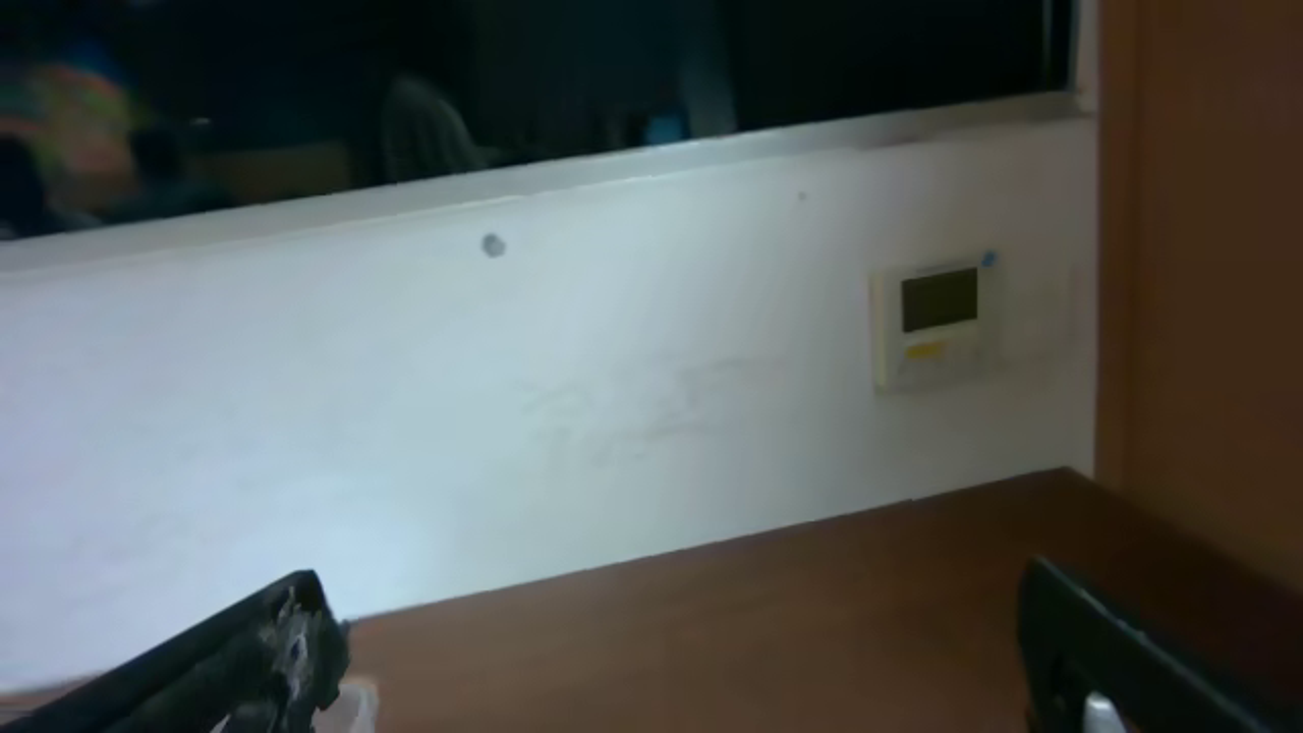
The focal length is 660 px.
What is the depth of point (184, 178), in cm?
55.6
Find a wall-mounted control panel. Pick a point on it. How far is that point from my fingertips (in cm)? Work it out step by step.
Where the fingertips would meet: at (644, 606), depth ≈ 9.5 cm
Wall-mounted control panel: at (935, 322), depth ≈ 65.9 cm
Forward = object depth − fingertip depth = 65.9 − 9.5 = 56.4 cm
Right of the fingertips ≈ 29.0 cm
Down from the fingertips ≈ -7.6 cm
Straight-line distance = √(forward² + right² + down²) = √(56.4² + 29.0² + (-7.6)²) = 63.9 cm
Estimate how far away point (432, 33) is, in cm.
55.8
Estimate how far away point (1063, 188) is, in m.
0.643
